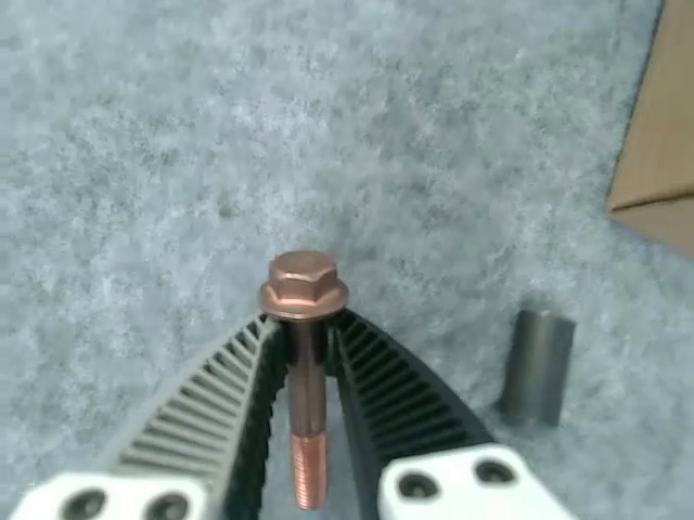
The camera's distance to the copper bolt near (306, 291) comes out to 11 centimeters.
The image puts the point at (326, 124) at a depth of 15 centimeters.
The z-distance from the camera to the point at (280, 475) is 14 centimeters.
